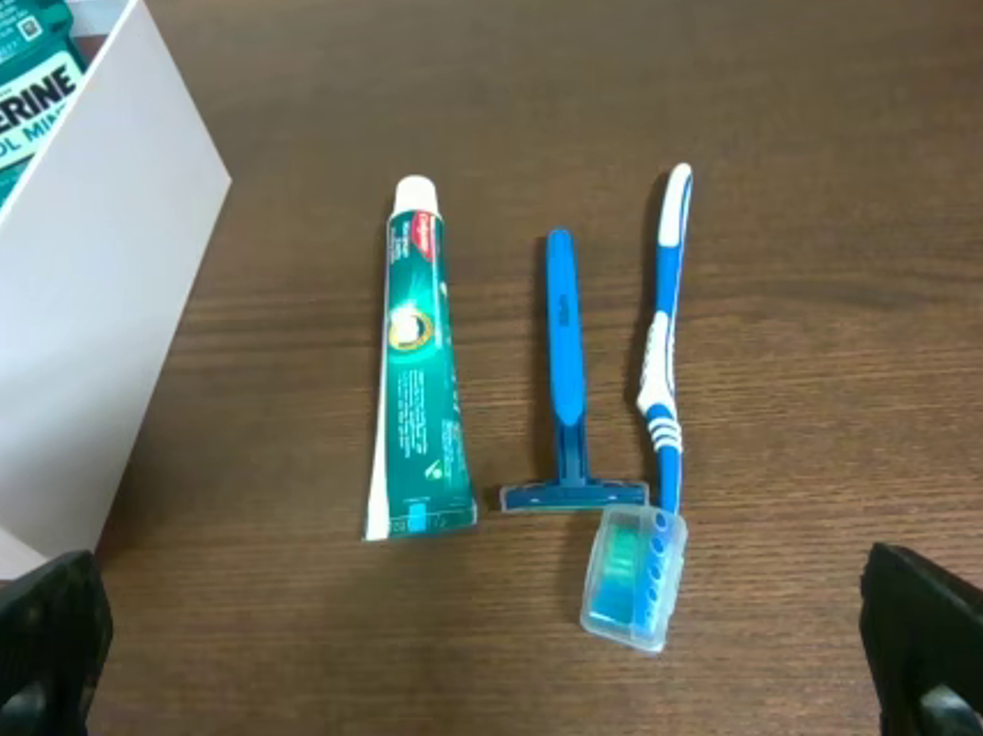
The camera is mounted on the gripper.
Question: Suppose the robot picks up the blue-and-white toothbrush at (659, 378), then the teal Colgate toothpaste tube at (422, 502). Which way does its hand move between the picks, right or left?
A: right B: left
Answer: B

Question: Sweeping the blue-and-white toothbrush at (659, 378) farther from the teal Colgate toothpaste tube at (422, 502): fingers go on which side of the blue-and-white toothbrush at (659, 378), right or left, in the camera view?
A: right B: left
Answer: B

